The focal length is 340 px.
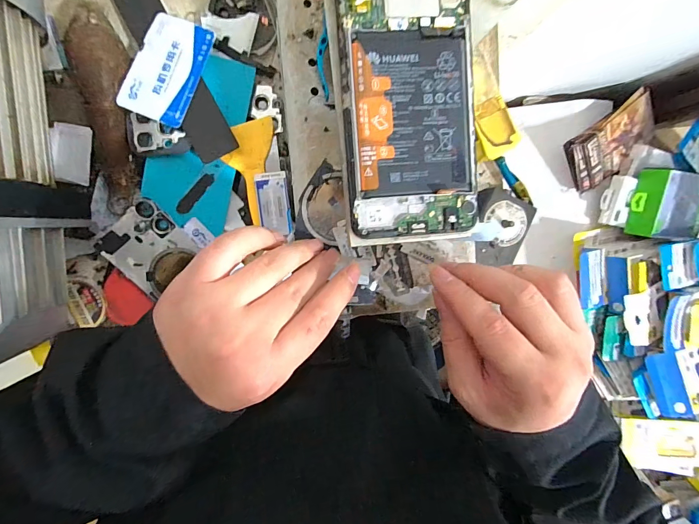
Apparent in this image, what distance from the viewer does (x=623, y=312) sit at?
728 millimetres

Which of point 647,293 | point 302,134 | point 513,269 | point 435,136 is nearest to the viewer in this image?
point 435,136

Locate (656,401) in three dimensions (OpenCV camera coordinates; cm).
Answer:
(63.2, 28.7, 72.7)

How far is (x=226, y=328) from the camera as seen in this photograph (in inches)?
6.73

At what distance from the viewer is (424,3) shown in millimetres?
185

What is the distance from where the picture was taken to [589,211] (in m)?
0.77

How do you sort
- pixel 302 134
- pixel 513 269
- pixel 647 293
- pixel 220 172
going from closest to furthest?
pixel 513 269 < pixel 302 134 < pixel 220 172 < pixel 647 293

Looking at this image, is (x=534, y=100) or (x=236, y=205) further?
(x=534, y=100)

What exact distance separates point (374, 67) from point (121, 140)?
0.733 ft

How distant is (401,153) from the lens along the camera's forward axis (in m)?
0.19

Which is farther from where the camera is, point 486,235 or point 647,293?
point 647,293

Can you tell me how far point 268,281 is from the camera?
19.2 cm

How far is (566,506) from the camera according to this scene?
0.23 m

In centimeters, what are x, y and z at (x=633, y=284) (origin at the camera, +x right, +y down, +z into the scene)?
(57.4, 4.5, 70.6)

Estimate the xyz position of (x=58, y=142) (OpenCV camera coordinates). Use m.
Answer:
(-0.238, -0.098, 0.276)

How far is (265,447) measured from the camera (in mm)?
270

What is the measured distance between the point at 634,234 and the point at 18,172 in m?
0.99

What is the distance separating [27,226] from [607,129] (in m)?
0.93

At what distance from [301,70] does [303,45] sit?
16mm

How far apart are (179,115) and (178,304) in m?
0.18

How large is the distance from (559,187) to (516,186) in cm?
57.4

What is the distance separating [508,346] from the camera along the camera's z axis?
19.0cm
